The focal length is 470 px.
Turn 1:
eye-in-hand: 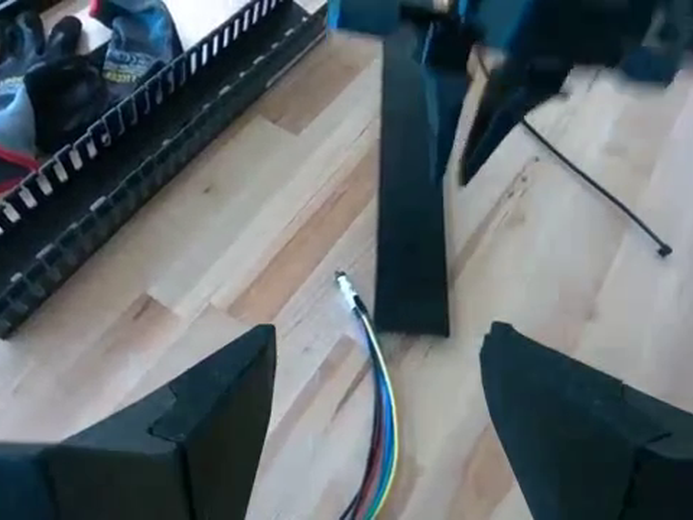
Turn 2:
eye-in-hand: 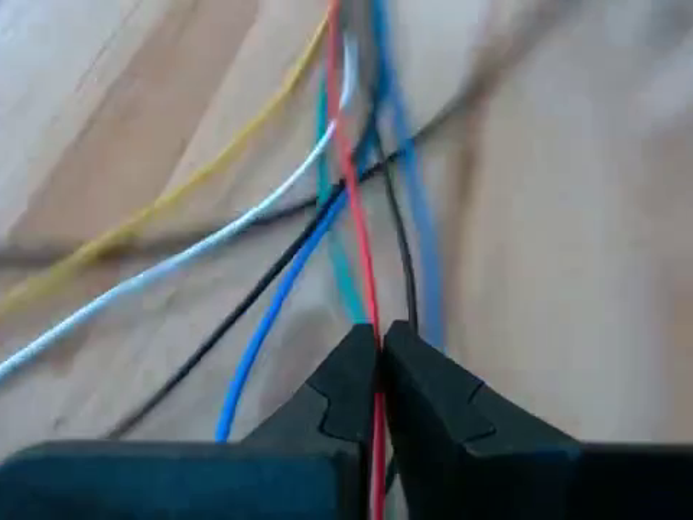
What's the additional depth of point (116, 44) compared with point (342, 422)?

9.6 centimetres farther.

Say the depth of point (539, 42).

The depth is 20.9 centimetres.

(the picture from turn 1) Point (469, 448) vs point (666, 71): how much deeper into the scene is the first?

The gap is 5.2 centimetres.

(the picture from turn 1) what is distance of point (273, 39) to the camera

That's 44.7 centimetres.

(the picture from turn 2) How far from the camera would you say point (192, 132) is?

I'd estimate 14.9 centimetres.

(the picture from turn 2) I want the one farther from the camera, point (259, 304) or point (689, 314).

I'd go with point (689, 314).

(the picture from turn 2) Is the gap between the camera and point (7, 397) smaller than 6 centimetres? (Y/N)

N

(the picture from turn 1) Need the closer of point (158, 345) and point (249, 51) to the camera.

Point (158, 345) is nearer the lens.

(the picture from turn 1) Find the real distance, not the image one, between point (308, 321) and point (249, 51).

I get 27.3 centimetres.

